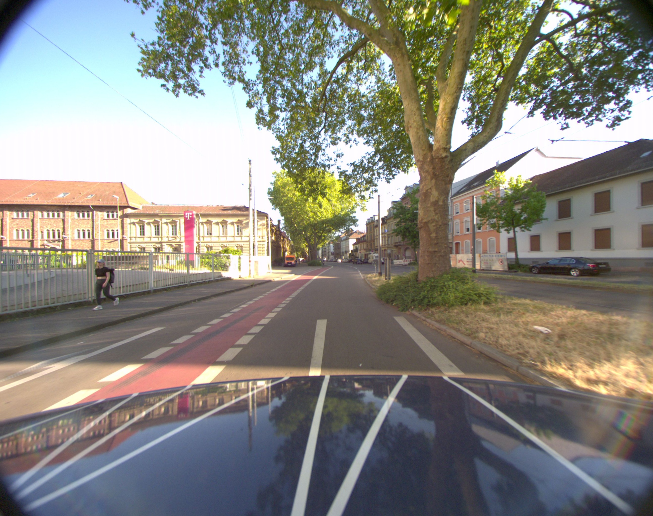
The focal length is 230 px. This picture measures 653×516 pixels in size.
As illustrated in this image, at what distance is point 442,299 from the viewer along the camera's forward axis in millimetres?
6169

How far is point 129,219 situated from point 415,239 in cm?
5159

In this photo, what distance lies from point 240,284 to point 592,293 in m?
18.5

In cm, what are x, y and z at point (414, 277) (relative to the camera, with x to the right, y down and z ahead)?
(297, 59, 792)

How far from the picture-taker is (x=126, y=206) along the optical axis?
4105cm

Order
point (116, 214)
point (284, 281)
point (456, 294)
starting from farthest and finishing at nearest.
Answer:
point (116, 214) → point (284, 281) → point (456, 294)

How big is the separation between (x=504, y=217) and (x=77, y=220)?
6379cm

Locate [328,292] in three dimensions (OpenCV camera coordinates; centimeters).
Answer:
(3, 159, 1154)

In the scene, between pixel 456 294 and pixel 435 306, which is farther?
pixel 435 306

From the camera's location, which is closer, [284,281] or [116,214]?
[284,281]

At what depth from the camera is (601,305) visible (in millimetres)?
7598

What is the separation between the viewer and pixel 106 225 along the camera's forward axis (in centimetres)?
4068

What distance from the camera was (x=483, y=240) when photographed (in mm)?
33066

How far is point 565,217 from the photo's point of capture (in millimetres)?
22894

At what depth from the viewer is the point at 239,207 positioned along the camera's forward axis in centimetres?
4640

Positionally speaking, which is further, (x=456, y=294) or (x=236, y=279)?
(x=236, y=279)

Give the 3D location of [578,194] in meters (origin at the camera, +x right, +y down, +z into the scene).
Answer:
(23.79, -6.30, 21.81)

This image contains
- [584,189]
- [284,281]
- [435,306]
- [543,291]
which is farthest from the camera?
[584,189]

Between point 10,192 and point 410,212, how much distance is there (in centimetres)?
7132

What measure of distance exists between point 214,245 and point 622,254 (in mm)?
51287

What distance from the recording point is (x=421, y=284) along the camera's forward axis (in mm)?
7303

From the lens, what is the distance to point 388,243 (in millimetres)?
68080

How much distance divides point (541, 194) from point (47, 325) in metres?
32.3
